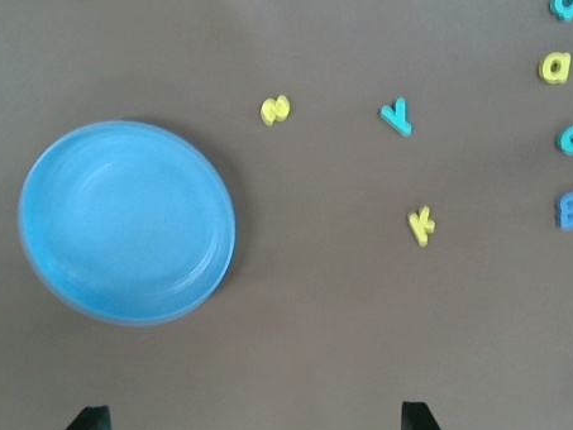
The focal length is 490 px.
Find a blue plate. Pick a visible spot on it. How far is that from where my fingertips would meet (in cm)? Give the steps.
Where the fingertips would meet: at (259, 413), depth ≈ 16.4 cm
Blue plate: at (127, 219), depth ≈ 47.3 cm
Forward = object depth - fingertip depth = 47.3 - 16.4 = 30.9 cm
Right of the fingertips ≈ -14.7 cm
Down from the fingertips ≈ -7.1 cm
Distance = sqrt(forward^2 + right^2 + down^2) = sqrt(30.9^2 + (-14.7)^2 + (-7.1)^2) = 34.9 cm
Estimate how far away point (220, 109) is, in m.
0.447
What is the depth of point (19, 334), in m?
0.515
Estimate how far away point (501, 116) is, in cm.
46.2
